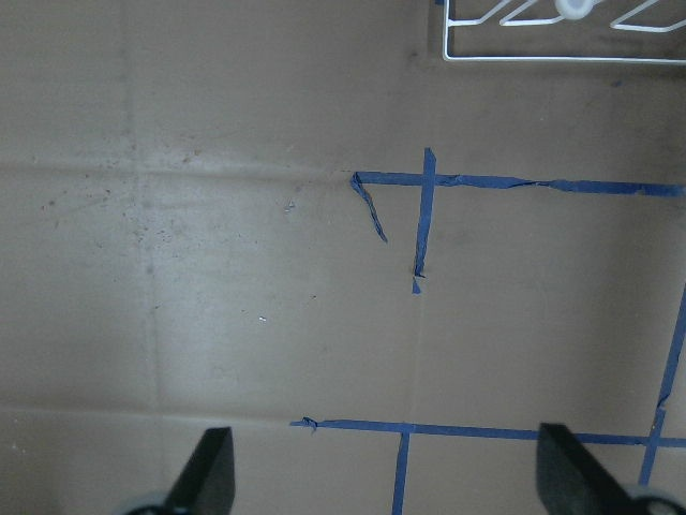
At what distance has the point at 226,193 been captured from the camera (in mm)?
432

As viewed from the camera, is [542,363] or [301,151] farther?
[542,363]

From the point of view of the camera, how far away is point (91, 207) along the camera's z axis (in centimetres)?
44.0

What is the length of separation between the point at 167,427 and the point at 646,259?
47.4 centimetres

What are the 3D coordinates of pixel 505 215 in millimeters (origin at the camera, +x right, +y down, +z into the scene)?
(137, -36, 427)

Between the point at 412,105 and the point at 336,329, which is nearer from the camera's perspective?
the point at 412,105

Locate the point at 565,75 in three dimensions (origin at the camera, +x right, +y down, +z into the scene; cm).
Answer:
(17.5, -14.5, 39.6)

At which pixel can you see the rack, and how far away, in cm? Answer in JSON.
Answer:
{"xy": [558, 42], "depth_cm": 38.9}

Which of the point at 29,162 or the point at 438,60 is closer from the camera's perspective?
the point at 438,60

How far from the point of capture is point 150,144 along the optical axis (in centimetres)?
42.3

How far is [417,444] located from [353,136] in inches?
11.84

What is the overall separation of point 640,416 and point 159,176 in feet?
1.627

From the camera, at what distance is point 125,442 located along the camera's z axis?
503 millimetres

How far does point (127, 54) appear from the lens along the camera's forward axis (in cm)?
40.5

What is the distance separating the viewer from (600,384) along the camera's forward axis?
0.465 m

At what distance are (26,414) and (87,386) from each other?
0.076 meters

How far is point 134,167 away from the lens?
0.429 metres

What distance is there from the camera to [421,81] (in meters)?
0.402
